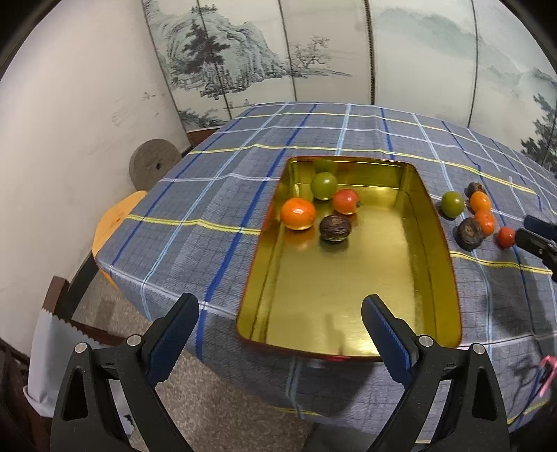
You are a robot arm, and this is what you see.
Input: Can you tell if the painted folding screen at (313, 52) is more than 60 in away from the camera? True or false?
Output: false
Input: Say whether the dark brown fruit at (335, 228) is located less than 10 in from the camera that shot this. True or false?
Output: true
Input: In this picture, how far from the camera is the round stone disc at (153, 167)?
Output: 51.7 in
